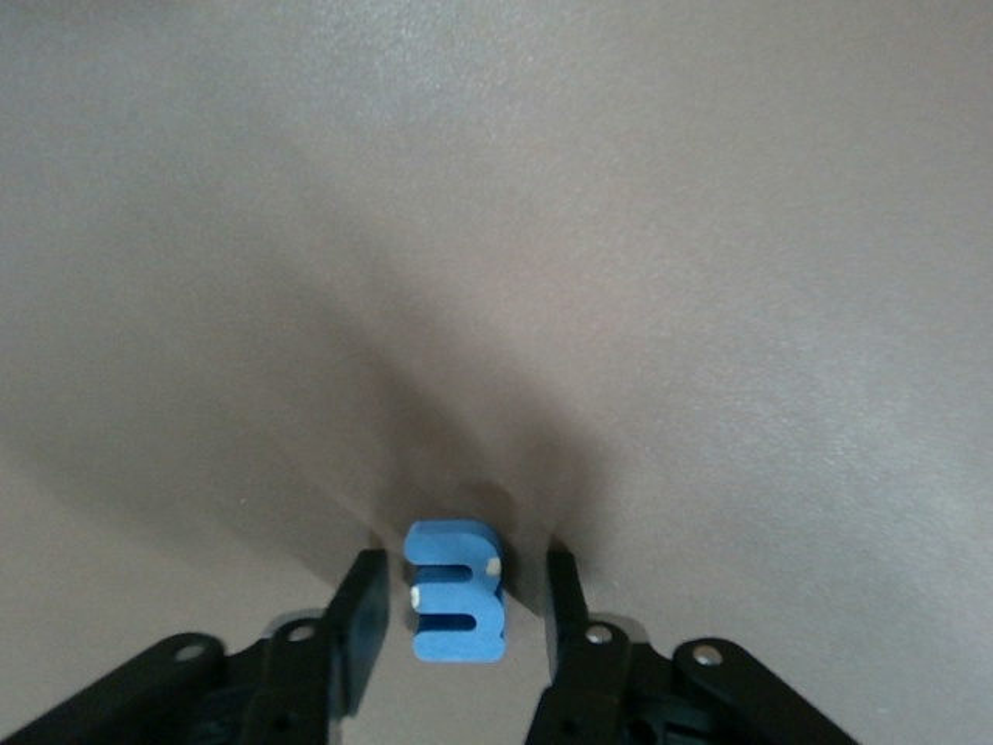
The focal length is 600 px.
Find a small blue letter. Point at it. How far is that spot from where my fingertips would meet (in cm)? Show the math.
Where the fingertips would meet: pixel (463, 606), depth ≈ 16.4 cm
Small blue letter: pixel (455, 592), depth ≈ 14.8 cm
Forward = object depth − fingertip depth = 14.8 − 16.4 = -1.6 cm
Right of the fingertips ≈ -0.1 cm
Down from the fingertips ≈ -1.0 cm
Distance = √(forward² + right² + down²) = √((-1.6)² + (-0.1)² + (-1.0)²) = 1.9 cm
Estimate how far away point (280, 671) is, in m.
0.102
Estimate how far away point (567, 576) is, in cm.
14.4
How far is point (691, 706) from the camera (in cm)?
10.3
